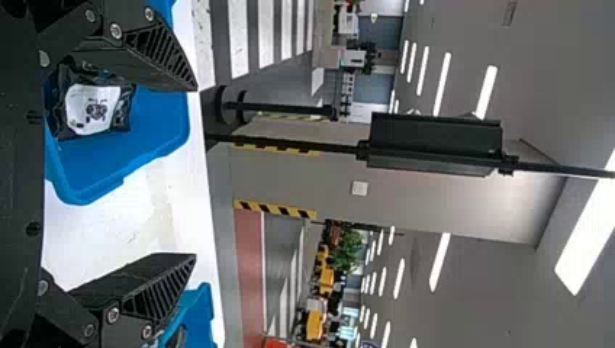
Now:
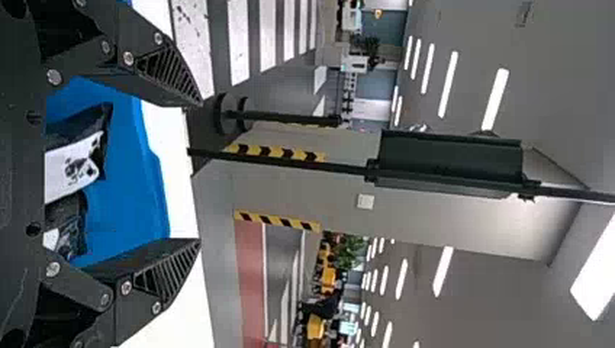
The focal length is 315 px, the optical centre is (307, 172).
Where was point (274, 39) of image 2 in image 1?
[272, 39]
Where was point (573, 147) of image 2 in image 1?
[556, 134]
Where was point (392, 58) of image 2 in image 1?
[388, 63]
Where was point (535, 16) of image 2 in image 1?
[521, 15]
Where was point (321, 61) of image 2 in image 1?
[318, 63]
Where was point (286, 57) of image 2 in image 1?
[284, 56]
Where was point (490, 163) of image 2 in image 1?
[473, 141]
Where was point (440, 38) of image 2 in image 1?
[434, 41]
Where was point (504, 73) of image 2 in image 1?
[492, 70]
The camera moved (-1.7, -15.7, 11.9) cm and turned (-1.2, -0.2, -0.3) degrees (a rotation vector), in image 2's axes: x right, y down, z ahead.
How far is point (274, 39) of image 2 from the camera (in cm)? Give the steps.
Same point in image 1: (272, 39)
Lens distortion: small
Without the rotation = (272, 39) rotated by (1.2, 0.2, 0.3) degrees = (274, 31)
Shift in y = 31 - 39 = -8 px, too small to triangulate
Depth by eye ≈ 357.0 cm
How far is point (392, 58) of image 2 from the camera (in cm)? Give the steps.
Same point in image 1: (388, 63)
Lens distortion: small
Without the rotation = (388, 63) rotated by (1.2, 0.2, 0.3) degrees = (390, 56)
Shift in x = 390 - 392 = -2 px, too small to triangulate
Depth by eye ≈ 1183.0 cm
